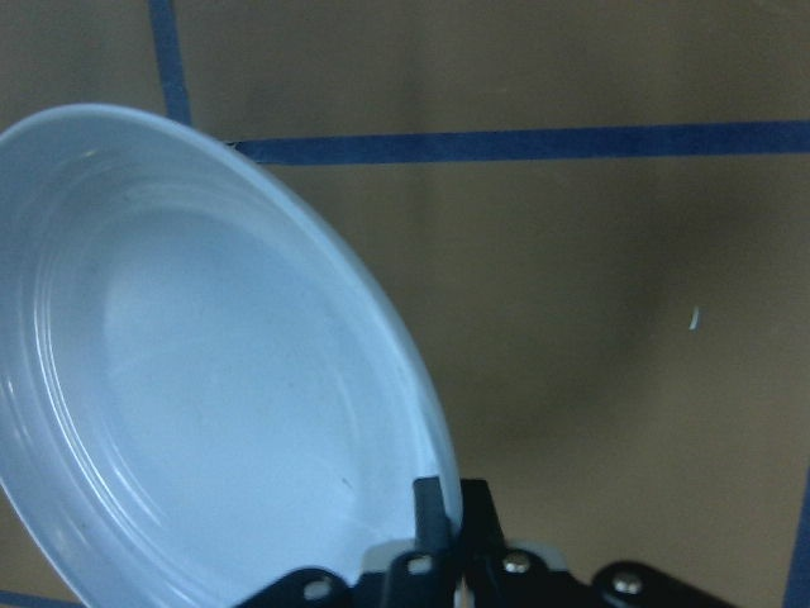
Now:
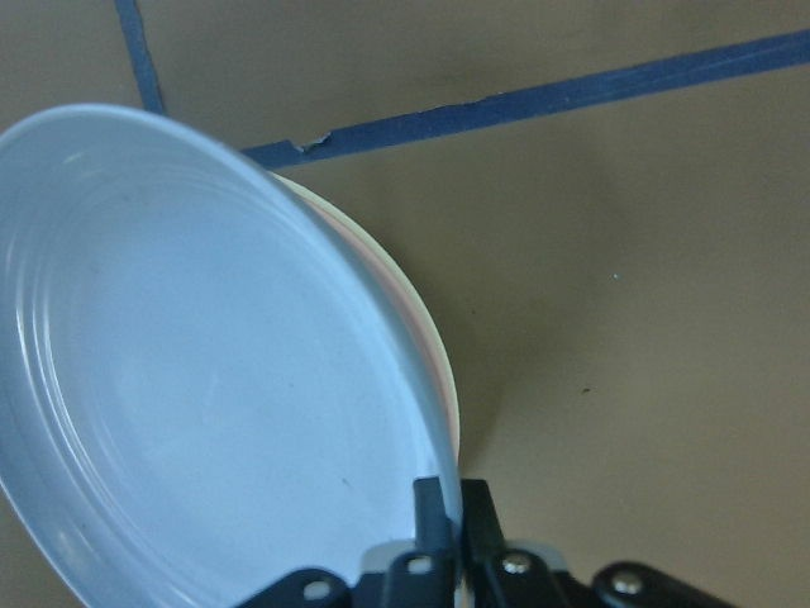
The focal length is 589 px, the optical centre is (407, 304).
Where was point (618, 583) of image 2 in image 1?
on the gripper
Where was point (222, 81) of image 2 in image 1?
out of view
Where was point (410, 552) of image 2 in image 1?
on the gripper
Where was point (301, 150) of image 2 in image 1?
out of view
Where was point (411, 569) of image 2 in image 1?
on the gripper
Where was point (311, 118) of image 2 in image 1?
out of view
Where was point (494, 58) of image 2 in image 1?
out of view
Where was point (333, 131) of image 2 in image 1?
out of view
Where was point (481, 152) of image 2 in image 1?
out of view
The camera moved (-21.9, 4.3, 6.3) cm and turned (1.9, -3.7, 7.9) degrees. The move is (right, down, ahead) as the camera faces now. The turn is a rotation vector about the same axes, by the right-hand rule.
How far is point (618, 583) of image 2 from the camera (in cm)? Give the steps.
Match in image 1: it moves with the camera, so can't triangulate
Depth ≈ 10.5 cm
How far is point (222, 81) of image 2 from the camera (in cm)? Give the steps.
Match in image 1: out of view, so can't triangulate
Depth ≈ 22.7 cm
